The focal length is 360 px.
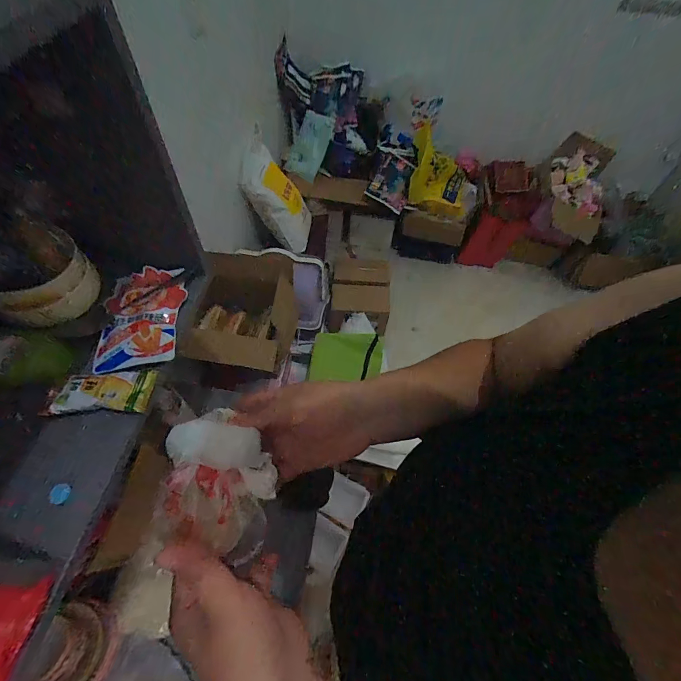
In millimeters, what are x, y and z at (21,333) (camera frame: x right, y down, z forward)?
(-375, -8, 425)

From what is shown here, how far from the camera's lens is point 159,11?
32.4 cm

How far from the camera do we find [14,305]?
1.347 feet

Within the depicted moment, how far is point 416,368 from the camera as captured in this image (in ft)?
1.214

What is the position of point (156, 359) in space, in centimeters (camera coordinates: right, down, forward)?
(-22.0, 2.2, 43.2)

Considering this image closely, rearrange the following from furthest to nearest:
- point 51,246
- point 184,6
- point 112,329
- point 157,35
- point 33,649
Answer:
point 33,649, point 112,329, point 51,246, point 157,35, point 184,6

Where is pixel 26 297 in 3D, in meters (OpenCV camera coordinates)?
(-0.357, -0.049, 0.410)

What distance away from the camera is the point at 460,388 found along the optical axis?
350mm

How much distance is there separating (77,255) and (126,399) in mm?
182

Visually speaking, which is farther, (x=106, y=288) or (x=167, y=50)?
(x=106, y=288)

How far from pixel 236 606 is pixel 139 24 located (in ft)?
1.640

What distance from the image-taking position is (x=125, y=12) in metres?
0.341

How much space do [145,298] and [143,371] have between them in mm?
104

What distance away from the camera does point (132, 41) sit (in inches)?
14.57

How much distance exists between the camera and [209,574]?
0.707 feet

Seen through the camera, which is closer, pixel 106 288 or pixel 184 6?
pixel 184 6

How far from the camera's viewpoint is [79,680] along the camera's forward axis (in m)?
0.573

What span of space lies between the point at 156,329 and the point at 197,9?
0.323 metres

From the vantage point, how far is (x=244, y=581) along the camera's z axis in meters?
0.229

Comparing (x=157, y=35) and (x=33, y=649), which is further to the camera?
(x=33, y=649)

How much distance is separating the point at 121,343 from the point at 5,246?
0.498 feet

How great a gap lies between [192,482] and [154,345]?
264mm

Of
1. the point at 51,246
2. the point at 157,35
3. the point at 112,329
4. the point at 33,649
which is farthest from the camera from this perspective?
the point at 33,649
